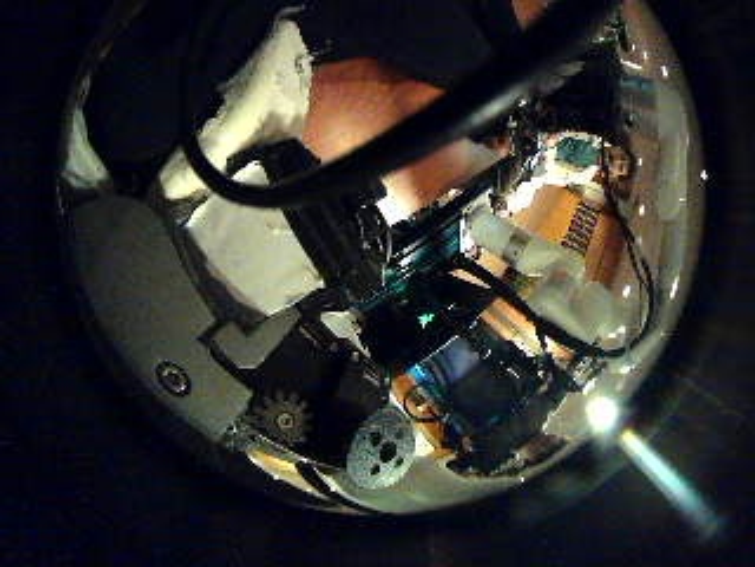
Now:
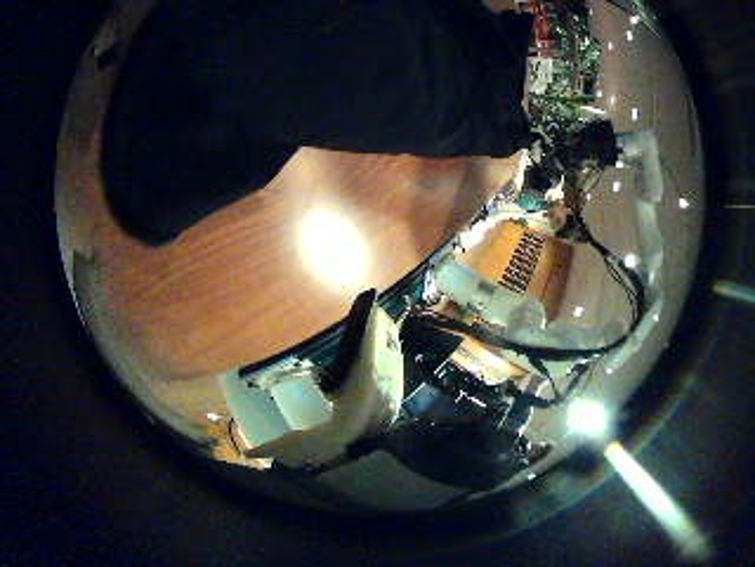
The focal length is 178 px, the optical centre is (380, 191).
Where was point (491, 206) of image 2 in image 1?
[536, 165]
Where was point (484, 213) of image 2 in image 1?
[529, 173]
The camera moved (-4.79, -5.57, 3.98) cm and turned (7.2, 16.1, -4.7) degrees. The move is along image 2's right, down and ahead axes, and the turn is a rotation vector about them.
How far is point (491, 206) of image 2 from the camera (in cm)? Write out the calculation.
In image 1: (536, 165)
Lens distortion: too large to triangulate
Depth by eye: about 96.9 cm
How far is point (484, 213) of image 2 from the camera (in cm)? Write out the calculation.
In image 1: (529, 173)
Lens distortion: too large to triangulate
Depth by eye: about 92.3 cm
